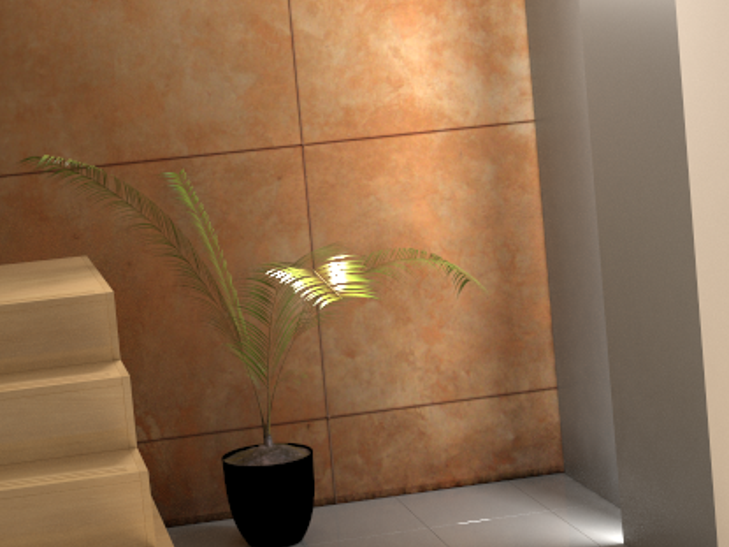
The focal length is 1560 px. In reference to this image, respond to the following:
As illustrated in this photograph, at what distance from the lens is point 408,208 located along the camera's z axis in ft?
17.3

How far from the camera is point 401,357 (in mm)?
5307

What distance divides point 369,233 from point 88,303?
1.42 metres

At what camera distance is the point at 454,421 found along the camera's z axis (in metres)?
5.37

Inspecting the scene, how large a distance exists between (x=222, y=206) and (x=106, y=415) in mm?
1410

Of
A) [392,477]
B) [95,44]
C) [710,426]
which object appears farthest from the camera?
[392,477]

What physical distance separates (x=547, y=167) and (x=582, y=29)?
862 millimetres

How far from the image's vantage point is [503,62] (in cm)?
528

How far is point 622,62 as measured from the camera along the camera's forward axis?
4.32m

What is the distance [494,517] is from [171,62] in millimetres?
1780

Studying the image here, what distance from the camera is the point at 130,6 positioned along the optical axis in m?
4.96

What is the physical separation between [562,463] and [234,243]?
1380 mm

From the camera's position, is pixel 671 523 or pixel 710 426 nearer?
pixel 710 426

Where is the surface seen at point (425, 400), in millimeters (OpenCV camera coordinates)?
(203, 425, 5342)

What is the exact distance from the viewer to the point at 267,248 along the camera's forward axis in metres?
5.15

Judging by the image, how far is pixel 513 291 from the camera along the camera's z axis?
5378mm

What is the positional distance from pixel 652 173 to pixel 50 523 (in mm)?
1852

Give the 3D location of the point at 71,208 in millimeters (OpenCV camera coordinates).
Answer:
(-949, -209, 4980)

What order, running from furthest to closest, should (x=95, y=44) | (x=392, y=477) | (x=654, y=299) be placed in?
(x=392, y=477), (x=95, y=44), (x=654, y=299)

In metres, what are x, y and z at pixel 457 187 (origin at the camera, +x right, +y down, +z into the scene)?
(0.31, -0.29, 5.29)

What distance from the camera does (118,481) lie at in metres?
3.60

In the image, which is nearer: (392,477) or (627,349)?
(627,349)

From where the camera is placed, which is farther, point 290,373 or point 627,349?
point 290,373
